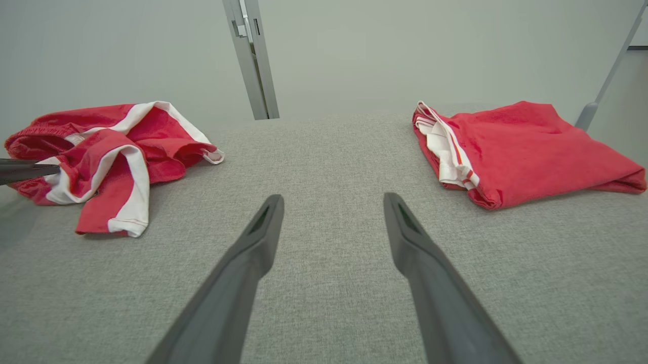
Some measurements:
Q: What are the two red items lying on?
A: A grey, textured surface
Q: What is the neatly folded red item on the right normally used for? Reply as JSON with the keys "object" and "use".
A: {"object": "folded red garment", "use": "wearing as clothing"}
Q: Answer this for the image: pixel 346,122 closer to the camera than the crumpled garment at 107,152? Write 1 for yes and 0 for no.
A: 0
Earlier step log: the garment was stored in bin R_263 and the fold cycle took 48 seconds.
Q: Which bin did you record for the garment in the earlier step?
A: Bin R_263
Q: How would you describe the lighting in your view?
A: The scene is lit brightly and fairly evenly, with only soft shadows.
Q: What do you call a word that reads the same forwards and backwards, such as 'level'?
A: A word that reads the same in both directions is called a palindrome.
